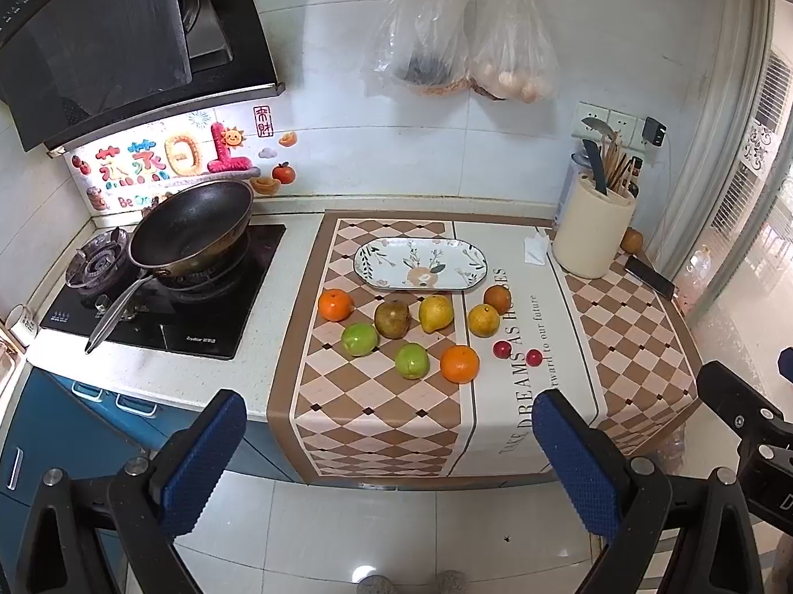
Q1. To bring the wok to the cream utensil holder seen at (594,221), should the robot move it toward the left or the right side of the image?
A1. right

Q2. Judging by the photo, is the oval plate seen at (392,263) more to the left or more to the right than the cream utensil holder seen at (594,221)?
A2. left

